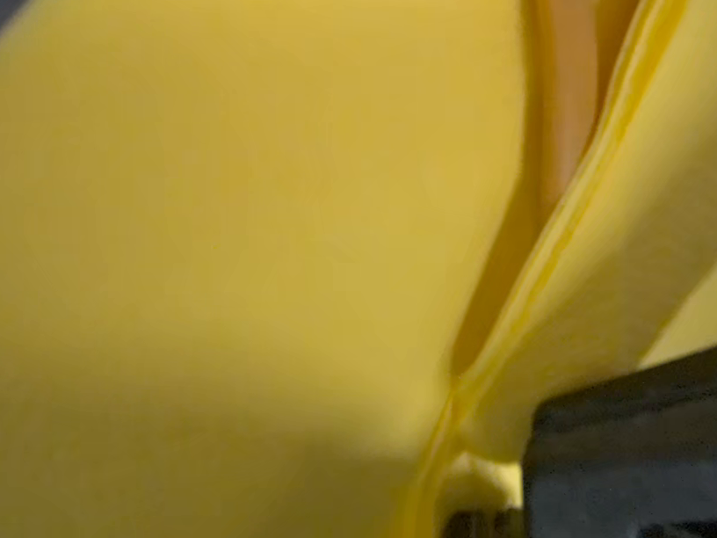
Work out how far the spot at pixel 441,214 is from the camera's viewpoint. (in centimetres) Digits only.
7.5

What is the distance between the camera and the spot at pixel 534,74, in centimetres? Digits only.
7.3

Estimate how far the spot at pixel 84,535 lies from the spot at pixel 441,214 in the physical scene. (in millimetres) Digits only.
50

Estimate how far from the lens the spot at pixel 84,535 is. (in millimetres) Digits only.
72

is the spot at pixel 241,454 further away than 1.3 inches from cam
yes

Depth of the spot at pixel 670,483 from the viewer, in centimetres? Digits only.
6.5

